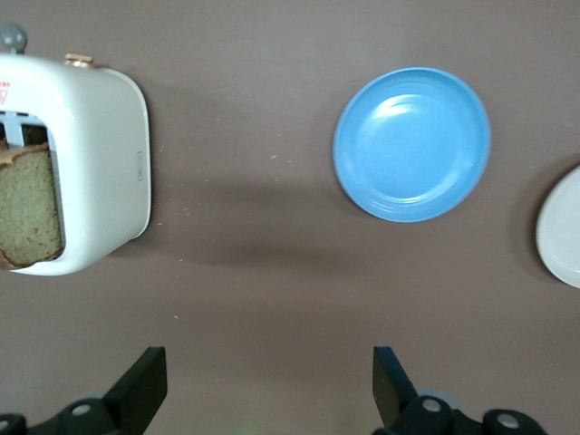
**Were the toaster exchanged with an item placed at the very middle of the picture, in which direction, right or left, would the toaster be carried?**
Right

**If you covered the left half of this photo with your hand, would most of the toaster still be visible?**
No

